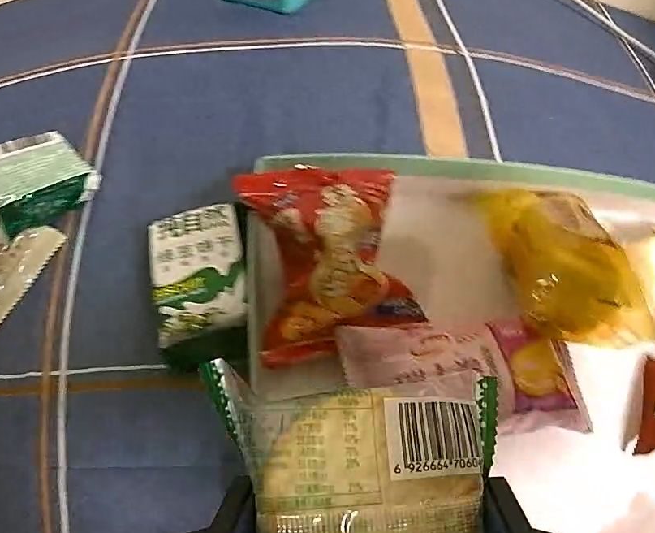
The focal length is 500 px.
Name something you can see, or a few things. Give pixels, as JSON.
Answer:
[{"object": "clear round-cake packet", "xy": [364, 502]}]

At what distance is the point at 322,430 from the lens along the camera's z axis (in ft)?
0.329

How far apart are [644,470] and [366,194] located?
0.194 meters

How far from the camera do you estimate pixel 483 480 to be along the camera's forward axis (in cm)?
9.9

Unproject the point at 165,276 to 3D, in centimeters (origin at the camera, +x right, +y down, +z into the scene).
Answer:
(-7.0, 0.3, 20.9)

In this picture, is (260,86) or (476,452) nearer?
(476,452)

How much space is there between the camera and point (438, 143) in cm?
29.1

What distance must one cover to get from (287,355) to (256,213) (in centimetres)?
6.3

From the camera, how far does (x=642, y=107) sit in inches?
13.82

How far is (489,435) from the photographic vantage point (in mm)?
105

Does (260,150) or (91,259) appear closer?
(91,259)

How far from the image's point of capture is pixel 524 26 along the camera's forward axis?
0.382m

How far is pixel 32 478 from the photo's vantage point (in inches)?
7.17

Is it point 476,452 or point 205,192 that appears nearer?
point 476,452

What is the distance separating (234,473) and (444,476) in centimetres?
12.2

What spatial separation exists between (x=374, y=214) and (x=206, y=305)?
80 millimetres

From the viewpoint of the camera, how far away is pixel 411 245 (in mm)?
251

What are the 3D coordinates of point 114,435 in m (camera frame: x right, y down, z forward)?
(-0.095, 0.070, 0.196)
